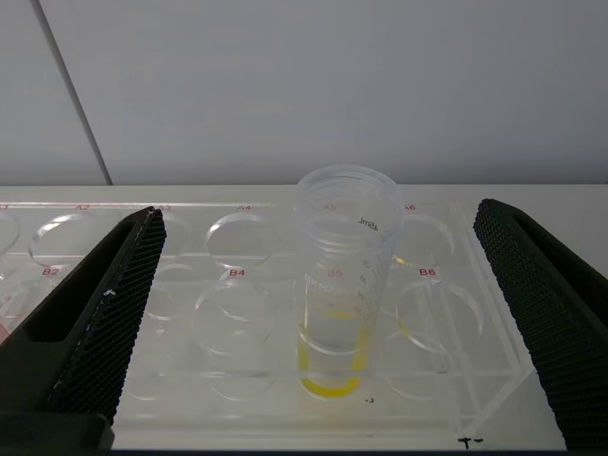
Q: is point (78, 110) behind point (283, 367) depth-wise
A: Yes.
Q: Distance of point (416, 218) from the lens in inches?
A: 11.1 inches.
Q: Of point (467, 215) and point (61, 37), which lies nearer to the camera?
A: Point (61, 37).
Q: Point (7, 371) — depth in inches?
A: 2.6 inches.
Q: depth from camera for point (63, 232)
[inches]
A: 10.4 inches.
Q: Judging from the image, how far is point (63, 232) from point (283, 367) in inches?
A: 6.9 inches.
Q: How far is point (7, 371) located from point (416, 218) in inches?
A: 9.9 inches.
Q: Distance between point (78, 110) and point (61, 37) please
[inches]
A: 1.9 inches.
